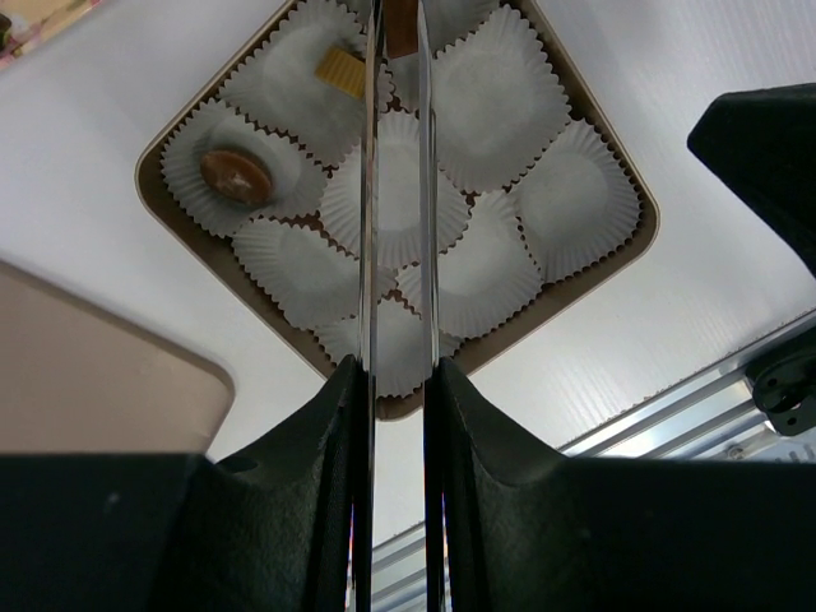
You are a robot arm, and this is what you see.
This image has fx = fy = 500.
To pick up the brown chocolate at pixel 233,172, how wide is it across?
Looks like 2.5 cm.
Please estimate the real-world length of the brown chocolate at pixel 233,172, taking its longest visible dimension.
3.7 cm or so.
